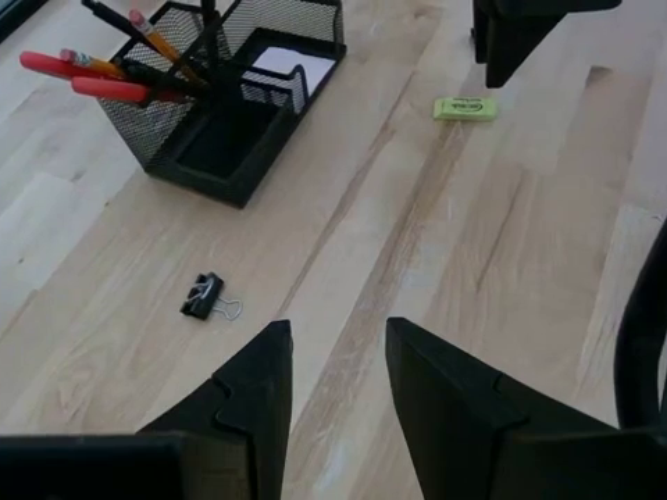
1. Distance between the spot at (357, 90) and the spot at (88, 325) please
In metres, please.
Around 0.307 metres, point to point.
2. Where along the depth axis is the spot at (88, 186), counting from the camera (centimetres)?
About 39.3 centimetres.
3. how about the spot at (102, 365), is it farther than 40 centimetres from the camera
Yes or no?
No
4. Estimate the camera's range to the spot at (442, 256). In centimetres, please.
Roughly 33.1 centimetres from the viewpoint.
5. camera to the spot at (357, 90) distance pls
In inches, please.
Close to 16.6 inches.
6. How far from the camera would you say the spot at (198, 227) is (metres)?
I'd say 0.361 metres.
